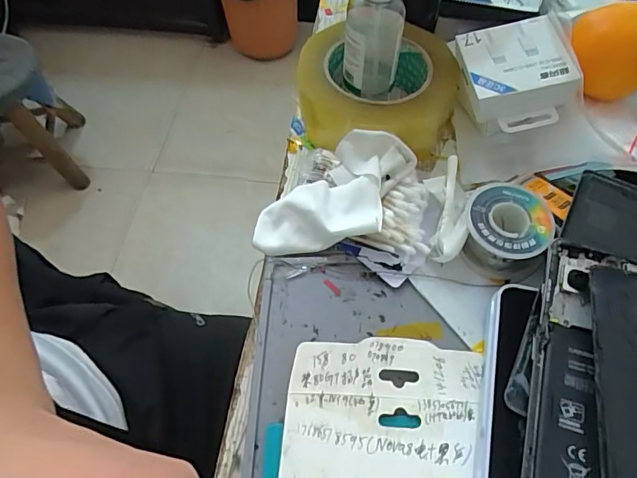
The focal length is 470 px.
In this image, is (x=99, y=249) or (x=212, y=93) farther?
(x=212, y=93)

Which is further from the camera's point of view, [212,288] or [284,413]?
[212,288]

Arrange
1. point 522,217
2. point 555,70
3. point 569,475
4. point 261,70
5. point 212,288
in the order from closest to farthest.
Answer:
1. point 569,475
2. point 522,217
3. point 555,70
4. point 212,288
5. point 261,70

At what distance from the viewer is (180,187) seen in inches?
49.43

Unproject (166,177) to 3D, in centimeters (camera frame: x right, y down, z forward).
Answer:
(-39.5, -16.3, 127.4)

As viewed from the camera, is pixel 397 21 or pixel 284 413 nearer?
pixel 284 413

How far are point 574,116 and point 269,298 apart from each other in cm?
25.8

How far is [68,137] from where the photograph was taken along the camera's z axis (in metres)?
1.367

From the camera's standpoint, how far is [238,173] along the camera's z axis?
1288 millimetres

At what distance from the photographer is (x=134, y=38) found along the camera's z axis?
1626mm

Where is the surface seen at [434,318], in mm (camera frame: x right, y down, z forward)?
(71, 48, 283)

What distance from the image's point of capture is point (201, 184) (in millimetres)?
1253

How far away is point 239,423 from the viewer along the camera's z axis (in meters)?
0.263

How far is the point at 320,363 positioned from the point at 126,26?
1.723 metres

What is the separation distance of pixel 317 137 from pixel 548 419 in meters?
0.246

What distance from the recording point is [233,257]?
44.98 inches

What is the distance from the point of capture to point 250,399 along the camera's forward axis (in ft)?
0.874

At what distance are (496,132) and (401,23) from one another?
110 millimetres

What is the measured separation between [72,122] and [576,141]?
135.8 centimetres

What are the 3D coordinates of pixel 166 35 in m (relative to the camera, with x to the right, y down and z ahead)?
(-0.502, -0.678, 1.601)

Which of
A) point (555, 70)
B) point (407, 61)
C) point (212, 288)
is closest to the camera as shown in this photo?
point (555, 70)

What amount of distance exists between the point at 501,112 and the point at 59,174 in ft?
3.938

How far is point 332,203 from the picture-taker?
303 millimetres
